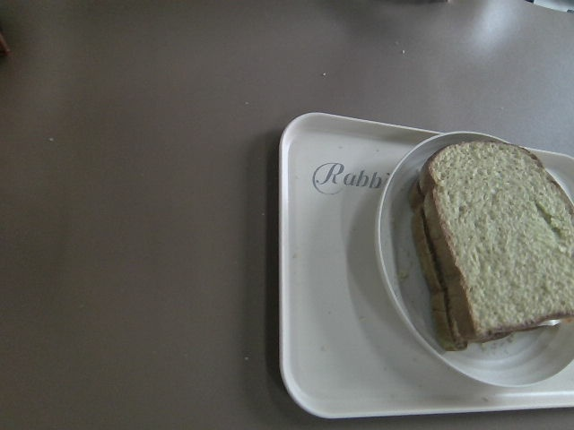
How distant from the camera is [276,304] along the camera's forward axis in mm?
285

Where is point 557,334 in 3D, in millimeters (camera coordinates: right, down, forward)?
(216, 94, 332)

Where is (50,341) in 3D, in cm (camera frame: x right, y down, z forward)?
(-13.7, 7.2, 24.1)

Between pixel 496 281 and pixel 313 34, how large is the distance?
245 millimetres

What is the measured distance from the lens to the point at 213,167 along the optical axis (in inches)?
11.74

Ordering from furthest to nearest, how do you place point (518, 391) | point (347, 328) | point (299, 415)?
point (518, 391)
point (347, 328)
point (299, 415)

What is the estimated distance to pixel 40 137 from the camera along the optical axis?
0.885 ft

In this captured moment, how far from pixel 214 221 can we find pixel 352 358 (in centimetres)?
13.5

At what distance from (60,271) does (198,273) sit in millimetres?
82

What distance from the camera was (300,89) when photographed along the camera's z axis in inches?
13.31

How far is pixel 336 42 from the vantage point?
14.25 inches

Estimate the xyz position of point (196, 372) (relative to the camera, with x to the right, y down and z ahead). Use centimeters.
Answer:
(-5.6, 9.6, 25.9)

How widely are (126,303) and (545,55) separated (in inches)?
18.58

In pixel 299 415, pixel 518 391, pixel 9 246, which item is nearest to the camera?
pixel 9 246

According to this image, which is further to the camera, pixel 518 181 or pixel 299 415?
pixel 518 181

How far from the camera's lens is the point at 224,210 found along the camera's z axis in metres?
0.292

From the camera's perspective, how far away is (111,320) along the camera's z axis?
0.253m

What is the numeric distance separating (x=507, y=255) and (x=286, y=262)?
0.509ft

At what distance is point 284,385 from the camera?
10.68 inches

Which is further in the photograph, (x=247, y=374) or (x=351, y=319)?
(x=351, y=319)

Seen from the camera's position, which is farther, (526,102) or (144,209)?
(526,102)

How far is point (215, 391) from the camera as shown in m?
0.259

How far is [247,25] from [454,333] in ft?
0.930
